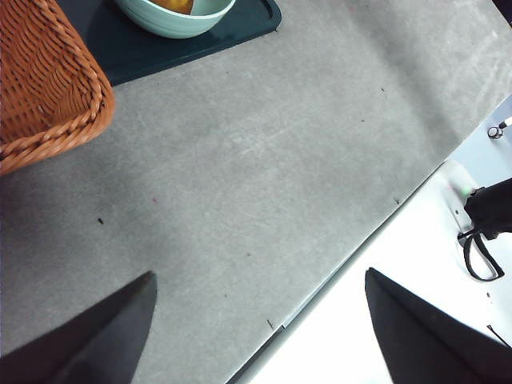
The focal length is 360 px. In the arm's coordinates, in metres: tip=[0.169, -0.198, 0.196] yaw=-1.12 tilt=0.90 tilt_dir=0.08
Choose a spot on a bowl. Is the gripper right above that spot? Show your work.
Bowl: at (161, 24)
Spot straight below the gripper: (164, 331)
Error right in the image ≈ -0.040 m
Error up in the image ≈ 0.241 m
Image right, in the arm's axes = (cos(yaw), sin(yaw)) = (cos(-1.12), sin(-1.12)) = (0.436, -0.900)
Image up, in the arm's axes = (-sin(yaw), cos(yaw)) = (0.900, 0.436)
Move = error right × image right + error up × image up = -0.040 × (0.436, -0.900) + 0.241 × (0.900, 0.436) = (0.199, 0.141) m
Goal = tip + move = (0.169, -0.198) + (0.199, 0.141) = (0.368, -0.057) m
Length of the move = √(0.199² + 0.141²) = 0.244 m
Lined up (within 0.02 m)? 0.244 ≥ 0.02, so no
